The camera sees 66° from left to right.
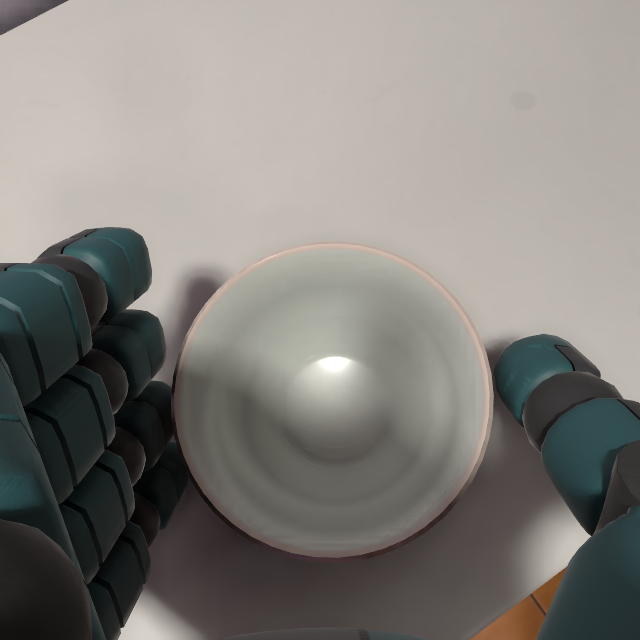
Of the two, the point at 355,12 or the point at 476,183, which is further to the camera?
the point at 355,12

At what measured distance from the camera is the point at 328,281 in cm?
19.3

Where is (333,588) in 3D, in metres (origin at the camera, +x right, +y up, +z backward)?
(0.005, -0.107, -0.195)

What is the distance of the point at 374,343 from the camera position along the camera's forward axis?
20.7 centimetres

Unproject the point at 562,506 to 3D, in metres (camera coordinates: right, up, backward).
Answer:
(0.098, -0.076, -0.198)

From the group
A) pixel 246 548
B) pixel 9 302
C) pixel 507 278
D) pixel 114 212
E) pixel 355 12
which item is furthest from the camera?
pixel 355 12

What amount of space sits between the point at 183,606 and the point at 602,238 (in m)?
0.248

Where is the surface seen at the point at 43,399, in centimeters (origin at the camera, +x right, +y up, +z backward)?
(-6.5, -1.9, -11.5)

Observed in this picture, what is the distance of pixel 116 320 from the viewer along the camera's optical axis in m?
0.156

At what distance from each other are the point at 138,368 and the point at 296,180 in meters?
0.146

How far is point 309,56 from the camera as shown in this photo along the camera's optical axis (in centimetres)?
28.5

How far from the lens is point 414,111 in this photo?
26.7 centimetres

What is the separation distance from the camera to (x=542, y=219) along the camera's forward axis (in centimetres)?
24.0

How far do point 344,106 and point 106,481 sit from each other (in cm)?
22.5

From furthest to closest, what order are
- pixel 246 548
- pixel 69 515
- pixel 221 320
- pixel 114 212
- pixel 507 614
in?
pixel 507 614
pixel 114 212
pixel 246 548
pixel 221 320
pixel 69 515

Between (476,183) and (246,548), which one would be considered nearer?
(246,548)

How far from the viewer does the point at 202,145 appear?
271mm

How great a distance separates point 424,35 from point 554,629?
297mm

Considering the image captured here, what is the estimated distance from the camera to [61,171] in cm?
27.3

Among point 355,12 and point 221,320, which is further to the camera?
point 355,12

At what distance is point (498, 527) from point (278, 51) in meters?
0.276

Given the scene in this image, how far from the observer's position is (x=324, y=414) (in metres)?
0.205

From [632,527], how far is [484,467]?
0.115 m
